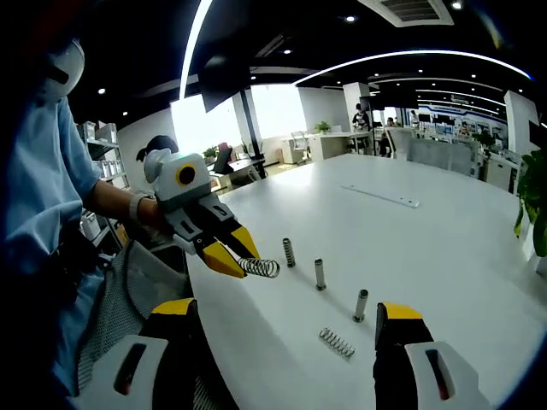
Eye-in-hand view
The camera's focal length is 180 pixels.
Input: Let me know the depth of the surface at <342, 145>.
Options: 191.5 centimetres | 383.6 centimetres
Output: 383.6 centimetres
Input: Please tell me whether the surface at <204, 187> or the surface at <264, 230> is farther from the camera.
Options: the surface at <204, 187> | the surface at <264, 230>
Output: the surface at <264, 230>
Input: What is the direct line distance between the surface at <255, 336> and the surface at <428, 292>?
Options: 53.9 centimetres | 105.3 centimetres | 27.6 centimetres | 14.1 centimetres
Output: 27.6 centimetres
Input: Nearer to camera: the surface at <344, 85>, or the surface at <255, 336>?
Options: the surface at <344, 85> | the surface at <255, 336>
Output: the surface at <255, 336>
